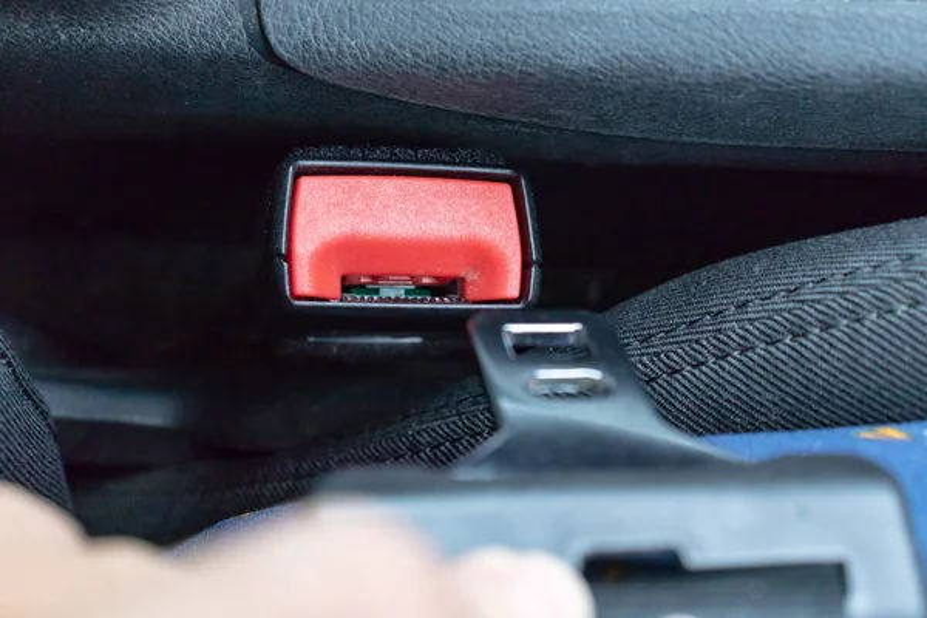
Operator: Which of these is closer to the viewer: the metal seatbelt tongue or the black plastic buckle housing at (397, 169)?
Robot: The metal seatbelt tongue
